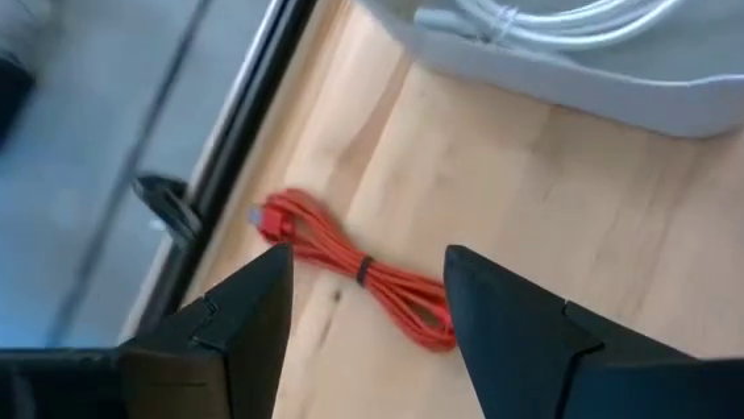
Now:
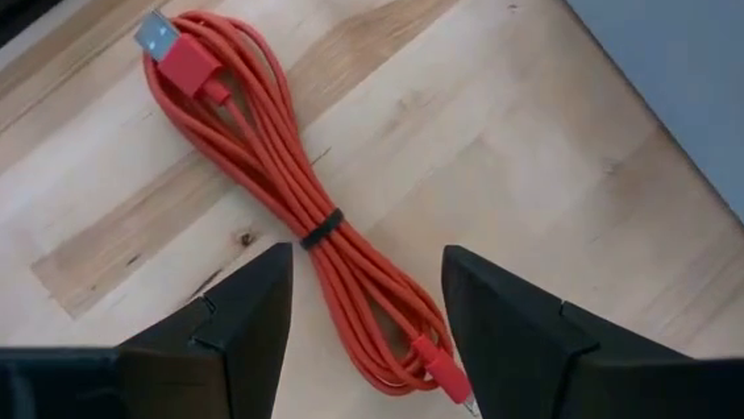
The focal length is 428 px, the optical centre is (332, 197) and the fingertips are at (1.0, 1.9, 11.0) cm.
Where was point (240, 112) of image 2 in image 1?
[305, 231]
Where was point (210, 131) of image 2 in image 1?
[296, 247]
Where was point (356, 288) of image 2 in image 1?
[396, 297]
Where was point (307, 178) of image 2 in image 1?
[347, 247]
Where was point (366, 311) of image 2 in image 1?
[406, 308]
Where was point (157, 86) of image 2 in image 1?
[265, 237]
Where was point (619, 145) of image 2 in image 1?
[531, 130]
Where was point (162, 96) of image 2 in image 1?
[269, 241]
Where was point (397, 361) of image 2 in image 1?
[432, 330]
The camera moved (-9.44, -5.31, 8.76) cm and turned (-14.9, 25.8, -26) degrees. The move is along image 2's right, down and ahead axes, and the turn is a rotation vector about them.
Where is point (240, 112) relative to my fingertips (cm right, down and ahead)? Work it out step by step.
In image 1: (305, 231)
Lens distortion: small
Corrected for the turn = (305, 231) rotated by (14.9, -25.8, 26) degrees = (107, 50)
Shift in x = 107 − 240 = -133 px
Pixels from centre = 107 − 332 = -225 px
Depth = (focal length × move right − pixels from centre × move ahead) / shift = (428 × (-9.44) − (-225) × 8.76) / (-133) = (-4040.32 − (-1971)) / (-133) = -2069.32 / (-133) = 15.6 cm
Right of the camera = (x − centre x) × depth / focal length = (240 − 332) × 15.6 / 428 = -3.4 cm
Down from the camera = (y − centre y) × depth / focal length = (112 − 197) × 15.6 / 428 = -3.1 cm
Offset = (right, down, depth) − fingertips = (-3.4, -3.1, 15.6) − (1.0, 1.9, 11.0) = (-4.4, -5.0, 4.6) cm
Is that point where the fingertips would close? no
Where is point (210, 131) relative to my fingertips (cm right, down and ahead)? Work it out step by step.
In image 1: (296, 247)
Lens distortion: small
Corrected for the turn = (296, 247) rotated by (14.9, -25.8, 26) degrees = (89, 62)
Shift in x = 89 − 210 = -121 px
Pixels from centre = 89 − 332 = -243 px
Depth = (focal length × move right − pixels from centre × move ahead) / shift = (428 × (-9.44) − (-243) × 8.76) / (-121) = (-4040.32 − (-2128.68)) / (-121) = -1911.64 / (-121) = 15.8 cm
Right of the camera = (x − centre x) × depth / focal length = (210 − 332) × 15.8 / 428 = -4.5 cm
Down from the camera = (y − centre y) × depth / focal length = (131 − 197) × 15.8 / 428 = -2.4 cm
Offset = (right, down, depth) − fingertips = (-4.5, -2.4, 15.8) − (1.0, 1.9, 11.0) = (-5.5, -4.3, 4.8) cm
Is that point where the fingertips would close? no
